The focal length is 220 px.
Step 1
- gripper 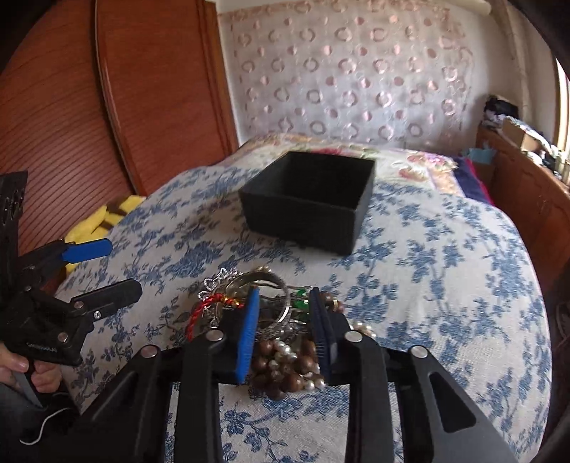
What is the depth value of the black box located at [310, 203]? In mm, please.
around 194 mm

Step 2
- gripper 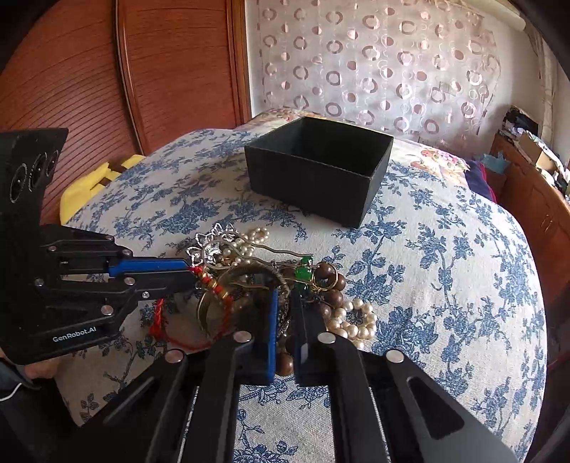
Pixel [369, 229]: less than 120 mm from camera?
no

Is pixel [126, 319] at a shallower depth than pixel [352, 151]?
yes

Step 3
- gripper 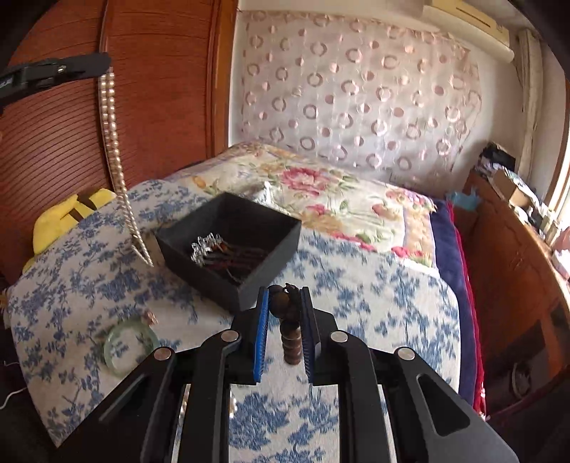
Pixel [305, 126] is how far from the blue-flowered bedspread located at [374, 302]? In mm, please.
around 2001 mm

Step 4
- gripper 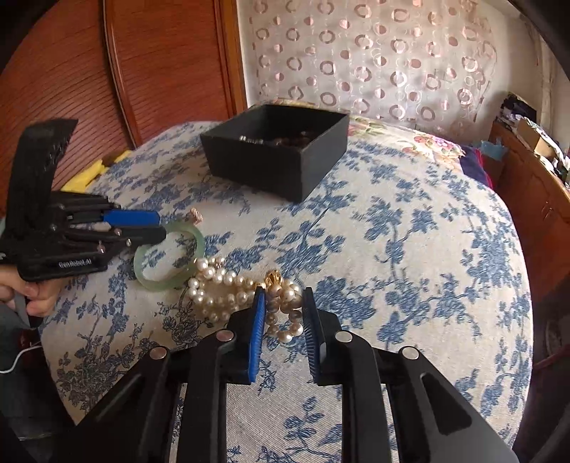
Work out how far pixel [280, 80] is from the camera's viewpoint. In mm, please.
around 1762 mm

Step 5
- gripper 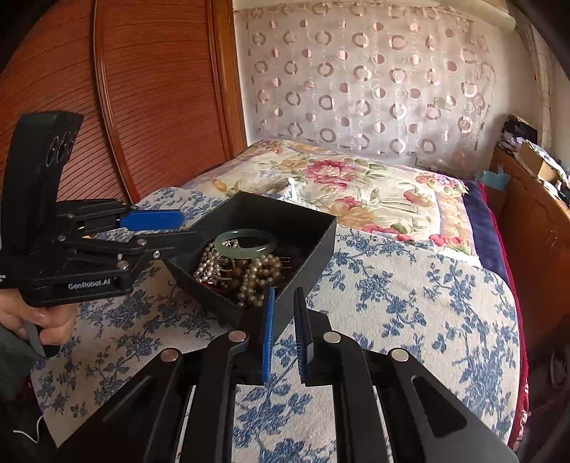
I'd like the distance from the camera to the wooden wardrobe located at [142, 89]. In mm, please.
around 637 mm

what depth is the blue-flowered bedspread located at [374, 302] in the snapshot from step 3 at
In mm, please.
around 249 mm

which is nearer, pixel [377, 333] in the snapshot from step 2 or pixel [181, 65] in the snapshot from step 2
pixel [377, 333] in the snapshot from step 2

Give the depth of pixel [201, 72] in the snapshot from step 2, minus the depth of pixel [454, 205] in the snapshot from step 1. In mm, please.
576 mm

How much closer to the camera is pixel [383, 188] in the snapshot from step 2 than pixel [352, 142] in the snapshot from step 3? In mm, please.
1561 mm

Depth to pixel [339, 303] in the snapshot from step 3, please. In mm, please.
around 247 mm

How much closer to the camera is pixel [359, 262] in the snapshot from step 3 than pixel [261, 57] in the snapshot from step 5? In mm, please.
1256 mm

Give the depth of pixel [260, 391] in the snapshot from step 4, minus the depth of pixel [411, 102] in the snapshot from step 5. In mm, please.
-1212 mm

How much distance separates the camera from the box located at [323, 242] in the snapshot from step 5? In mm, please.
around 189 mm

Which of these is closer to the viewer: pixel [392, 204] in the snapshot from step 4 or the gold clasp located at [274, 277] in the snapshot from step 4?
the gold clasp located at [274, 277] in the snapshot from step 4

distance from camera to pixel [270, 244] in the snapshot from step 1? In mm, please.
around 244 mm

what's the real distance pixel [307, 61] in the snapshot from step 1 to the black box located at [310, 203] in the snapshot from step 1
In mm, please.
around 2050 mm

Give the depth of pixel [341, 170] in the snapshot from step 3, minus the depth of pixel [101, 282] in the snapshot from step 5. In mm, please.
1214 mm

